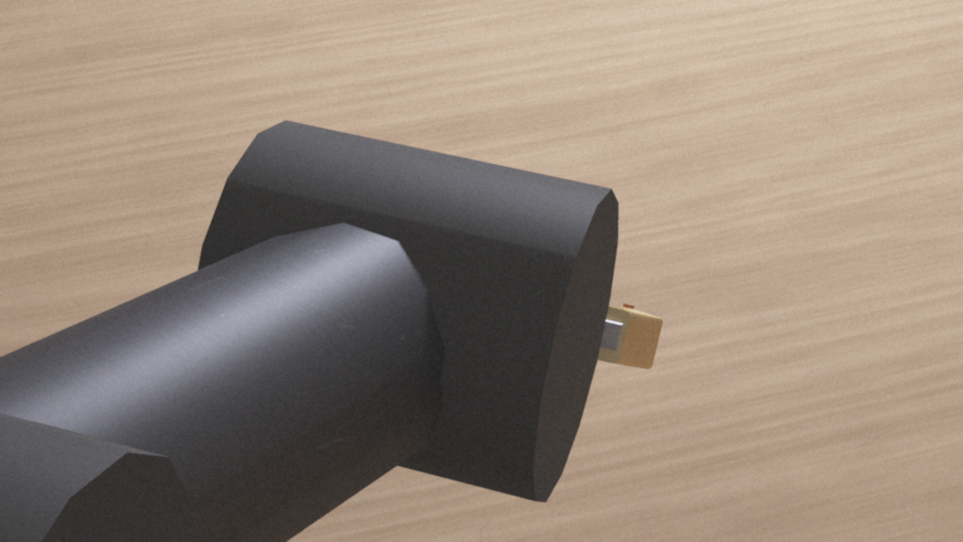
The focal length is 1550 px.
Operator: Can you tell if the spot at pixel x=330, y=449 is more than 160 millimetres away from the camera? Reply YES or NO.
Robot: YES
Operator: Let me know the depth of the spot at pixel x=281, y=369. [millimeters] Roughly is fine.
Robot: Estimated at 328 millimetres.
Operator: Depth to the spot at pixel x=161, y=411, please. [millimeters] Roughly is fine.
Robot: Maybe 303 millimetres.
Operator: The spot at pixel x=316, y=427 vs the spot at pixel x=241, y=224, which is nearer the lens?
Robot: Closer: the spot at pixel x=316, y=427
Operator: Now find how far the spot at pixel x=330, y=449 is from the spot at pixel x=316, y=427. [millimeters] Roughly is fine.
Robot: Straight line: 9 millimetres.
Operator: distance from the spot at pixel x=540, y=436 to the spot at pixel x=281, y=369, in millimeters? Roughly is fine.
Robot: Somewhere around 77 millimetres.
